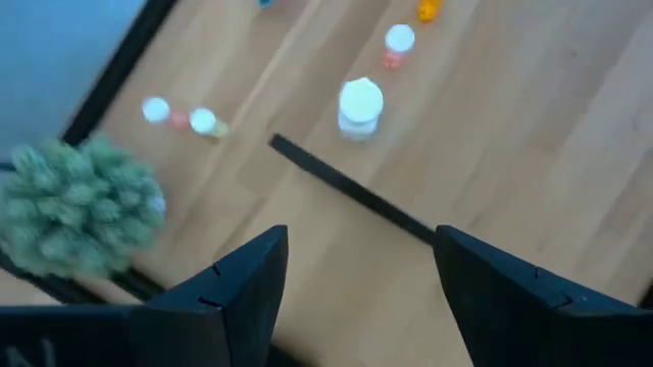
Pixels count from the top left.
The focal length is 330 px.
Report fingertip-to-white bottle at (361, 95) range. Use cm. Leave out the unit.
21.4

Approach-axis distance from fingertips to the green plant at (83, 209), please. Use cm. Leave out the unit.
17.5

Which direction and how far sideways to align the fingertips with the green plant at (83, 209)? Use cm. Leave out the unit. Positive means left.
+23.5

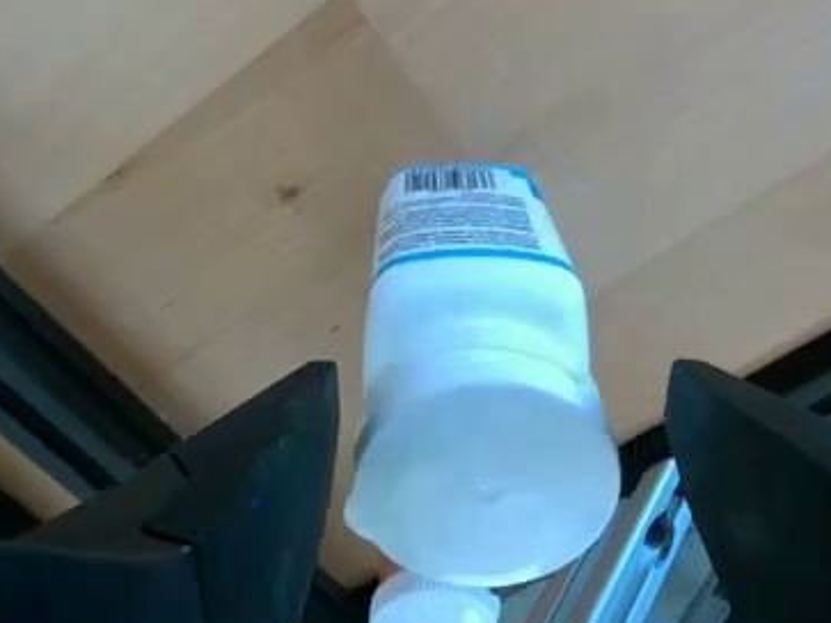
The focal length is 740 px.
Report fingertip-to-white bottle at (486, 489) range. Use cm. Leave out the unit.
1.3

